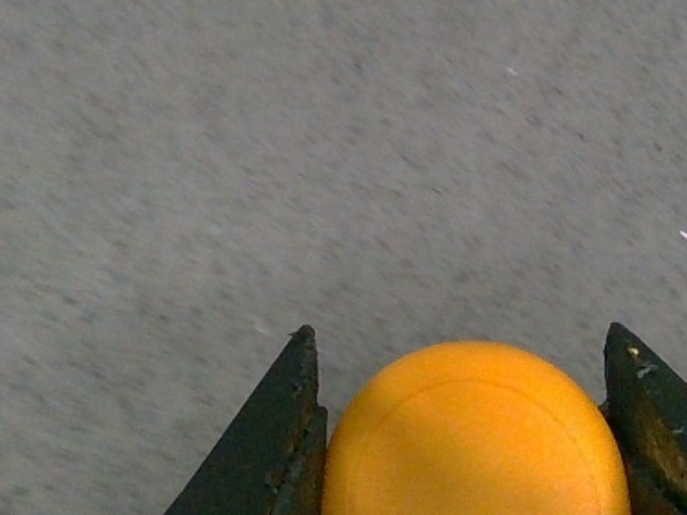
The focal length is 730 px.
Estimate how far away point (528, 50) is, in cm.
31.6
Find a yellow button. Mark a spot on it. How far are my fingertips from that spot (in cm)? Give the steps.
Where the fingertips would meet: at (446, 340), depth ~ 10.2 cm
Yellow button: at (475, 501), depth ~ 7.7 cm
Ahead = object depth - fingertip depth = 7.7 - 10.2 = -2.5 cm
Right of the fingertips ~ 0.1 cm
Down from the fingertips ~ 1.2 cm
Distance = sqrt(ahead**2 + right**2 + down**2) = sqrt((-2.5)**2 + 0.1**2 + 1.2**2) = 2.8 cm
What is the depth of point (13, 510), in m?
0.20
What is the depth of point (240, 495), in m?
0.07
